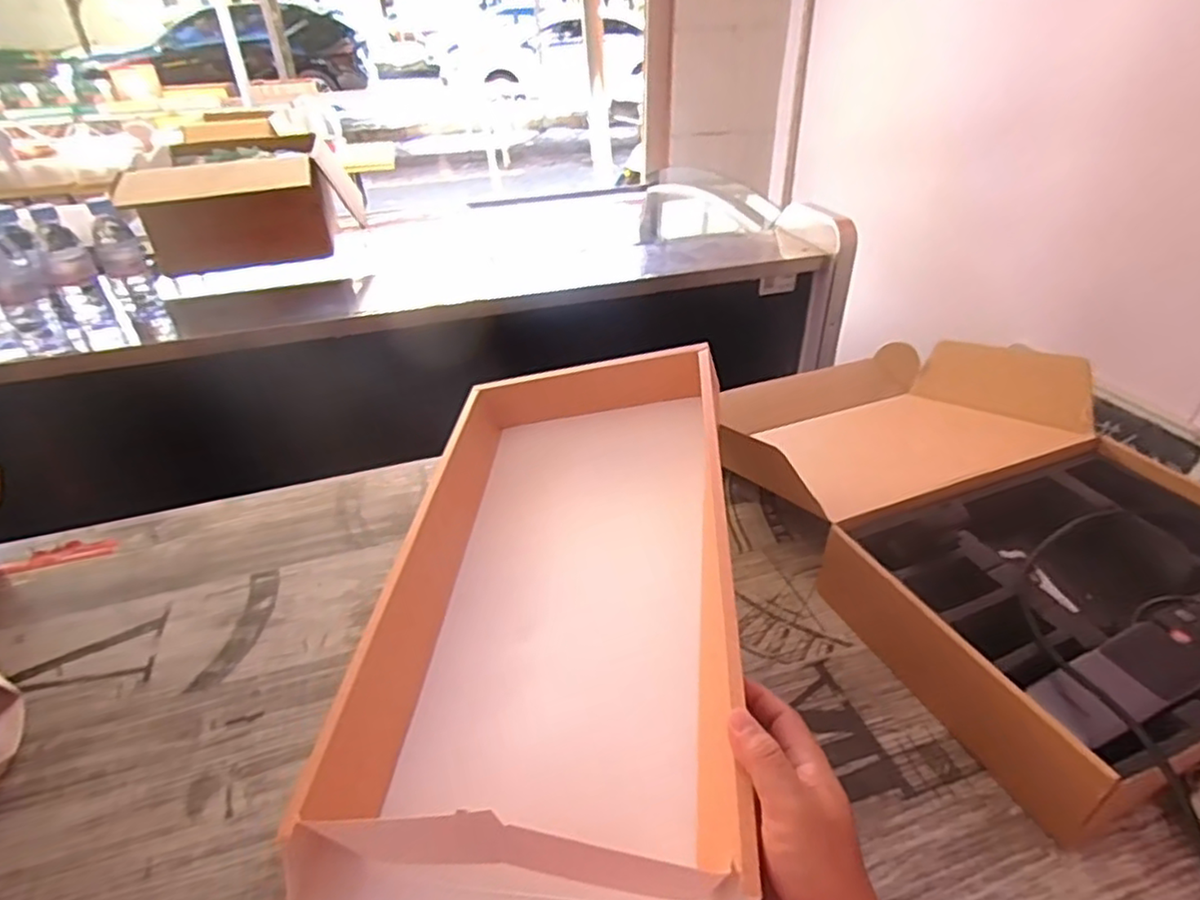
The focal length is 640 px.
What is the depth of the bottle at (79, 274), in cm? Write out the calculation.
Edge pixels: (44, 204), (91, 329)
Physical size ≈ 20.8 cm
Apparent size = √((91 - 44)² + (329 - 204)²) = 134 px
Distance from the camera = focal length · physical size / apparent size = 640 · 20.8 / 134 = 99.3 cm
